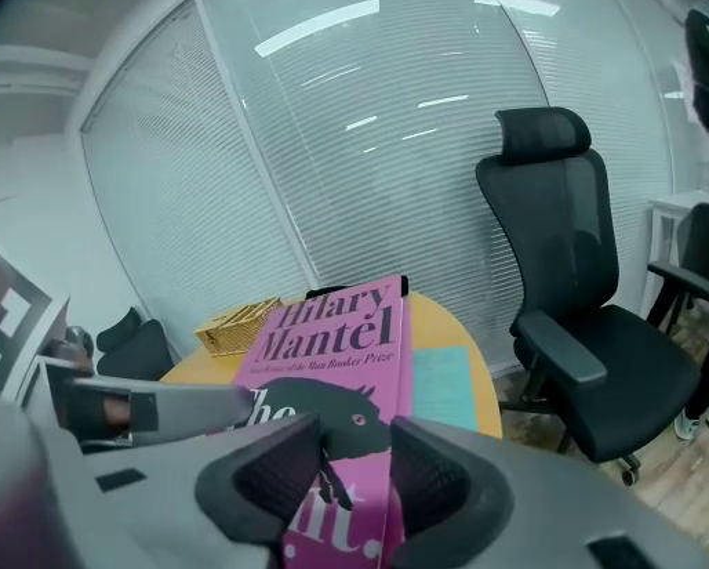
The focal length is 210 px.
(1) is the teal book at (443, 384) further away than 10 cm from cam
Return a boolean.
Solution: True
(2) Identify the one closer to the camera: the pink book at (338, 345) or the spot at pixel (386, 181).
Solution: The pink book at (338, 345)
(3) distance from camera to the spot at pixel (411, 220) (cm)?
Solution: About 69.9 cm
(4) What distance is there between the pink book at (338, 345) and the spot at pixel (411, 220) (cm)?
Solution: About 65.1 cm
